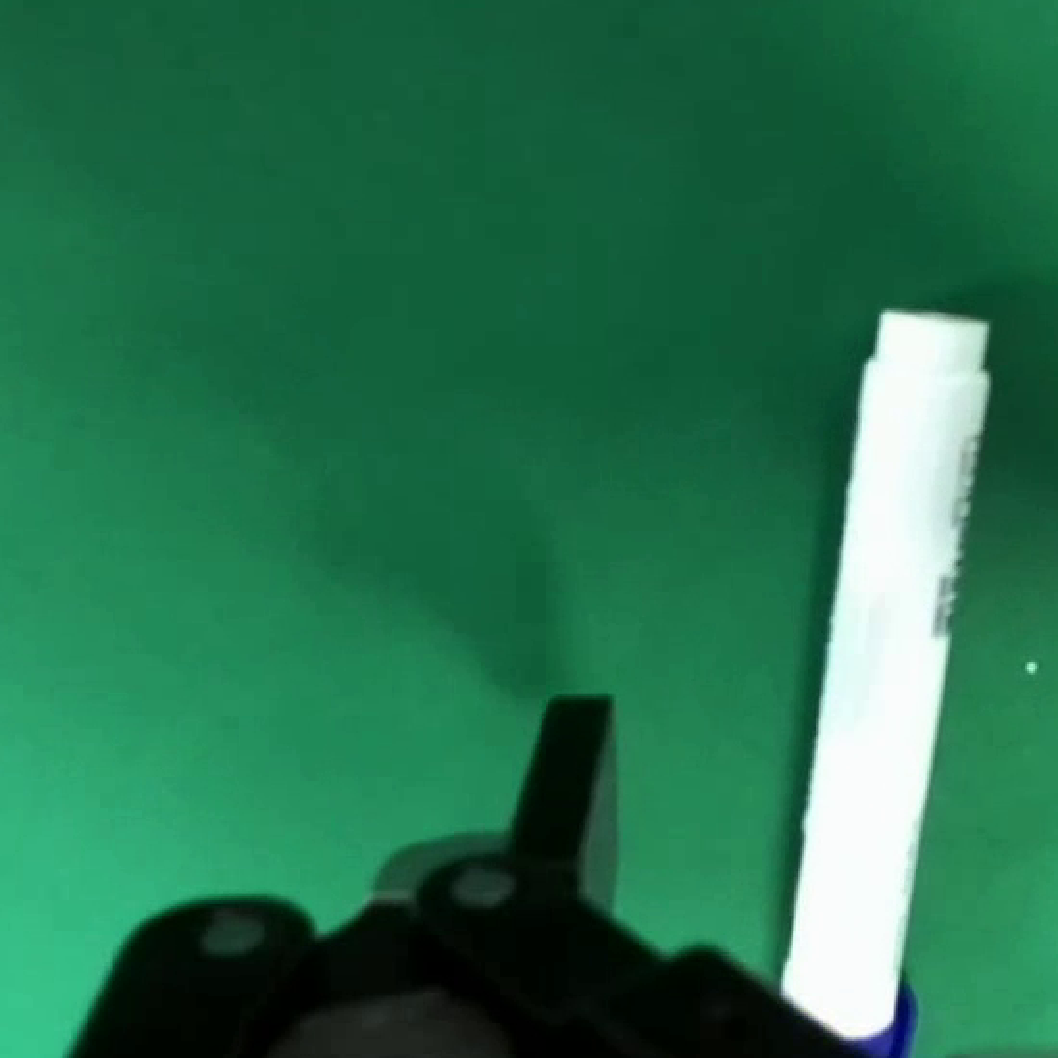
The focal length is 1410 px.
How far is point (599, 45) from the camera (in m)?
0.164
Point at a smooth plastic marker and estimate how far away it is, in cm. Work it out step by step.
Pixel: (924, 387)
Edges: (827, 680), (941, 693)
Size in pixels = sqrt((941 - 827)^2 + (693 - 680)^2) = 115 px
True size: about 1.5 cm
Distance = focal length * true size / size in pixels = 1410 * 1.5 / 115 = 18.4 cm
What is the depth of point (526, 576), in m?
0.181
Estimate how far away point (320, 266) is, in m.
0.168
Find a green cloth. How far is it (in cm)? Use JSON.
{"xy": [197, 281], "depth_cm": 16.7}
